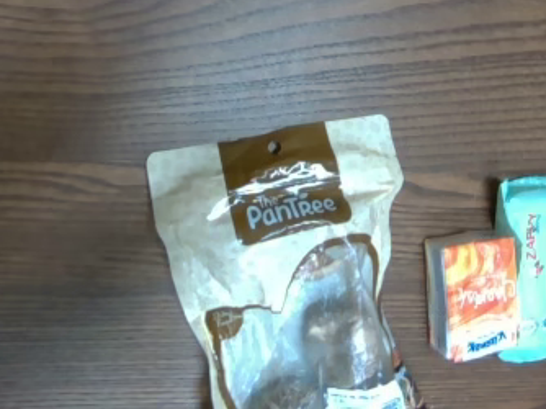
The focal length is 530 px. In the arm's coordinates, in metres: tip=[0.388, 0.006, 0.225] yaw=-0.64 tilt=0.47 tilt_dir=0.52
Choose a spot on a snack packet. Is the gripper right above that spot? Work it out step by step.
Snack packet: at (270, 200)
Where the gripper would land: (185, 188)
Offset right in the image ≈ 0.048 m
Offset up in the image ≈ -0.006 m
Image right, in the arm's axes = (cos(yaw), sin(yaw)) = (cos(-0.64), sin(-0.64)) = (0.802, -0.597)
Image up, in the arm's axes = (-sin(yaw), cos(yaw)) = (0.597, 0.802)
Move = offset right · image right + offset up · image up = 0.048 · (0.802, -0.597) + (-0.006) · (0.597, 0.802) = (0.035, -0.033) m
Target = tip + move = (0.388, 0.006) + (0.035, -0.033) = (0.423, -0.027) m
Length of the move = √(0.035² + (-0.033)²) = 0.048 m
Lined up (within 0.02 m)? 0.048 ≥ 0.02, so no
